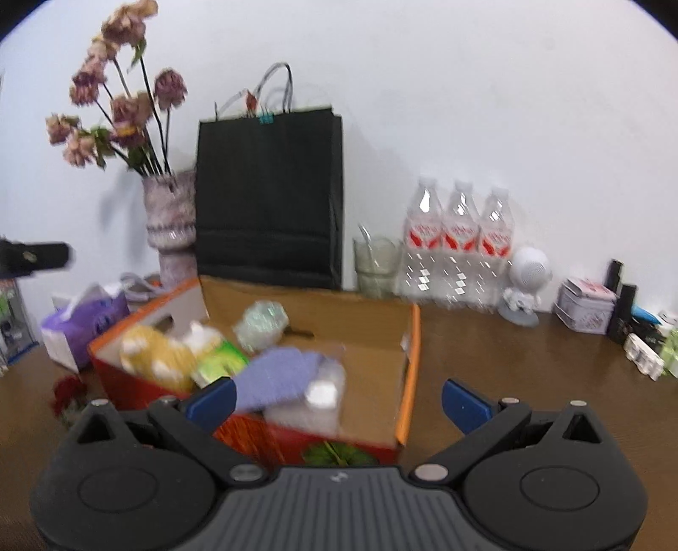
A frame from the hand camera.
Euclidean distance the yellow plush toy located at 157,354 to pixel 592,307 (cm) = 66.9
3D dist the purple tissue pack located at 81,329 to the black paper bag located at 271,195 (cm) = 34.6
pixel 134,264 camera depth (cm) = 71.7
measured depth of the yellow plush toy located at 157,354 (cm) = 28.2
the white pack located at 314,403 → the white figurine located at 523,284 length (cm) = 42.2
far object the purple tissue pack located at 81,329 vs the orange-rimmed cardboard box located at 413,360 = purple tissue pack
